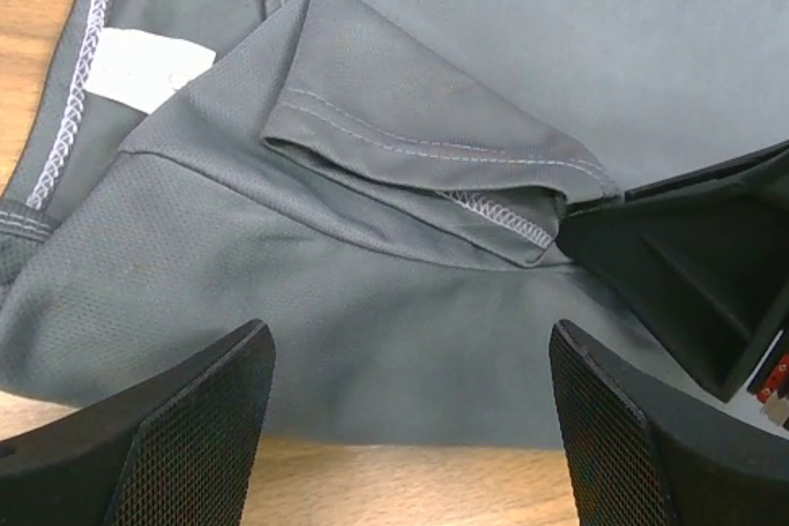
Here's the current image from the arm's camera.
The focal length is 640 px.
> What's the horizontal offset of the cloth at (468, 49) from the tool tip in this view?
0.019 m to the right.
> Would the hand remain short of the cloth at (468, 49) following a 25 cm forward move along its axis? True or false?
False.
